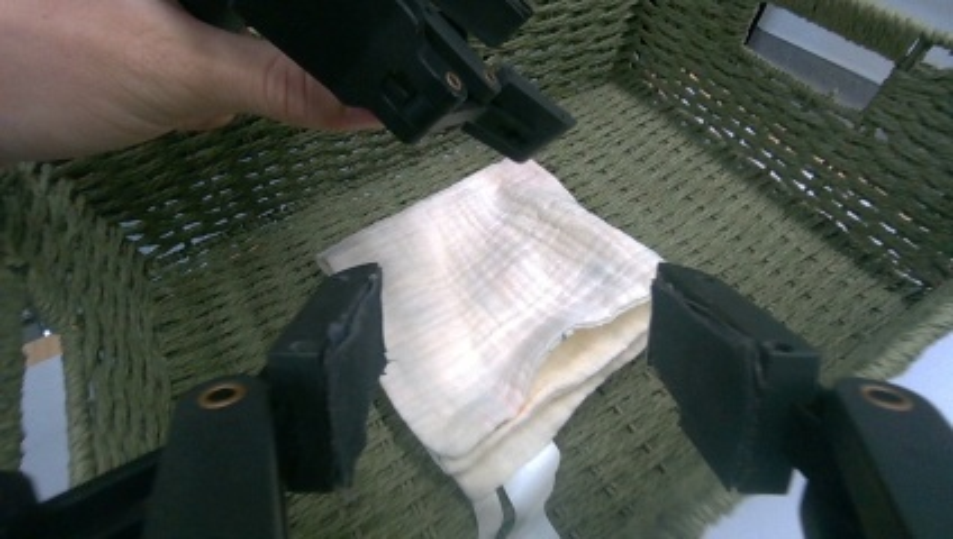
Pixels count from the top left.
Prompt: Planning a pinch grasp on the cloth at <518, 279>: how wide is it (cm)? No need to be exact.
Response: 13 cm

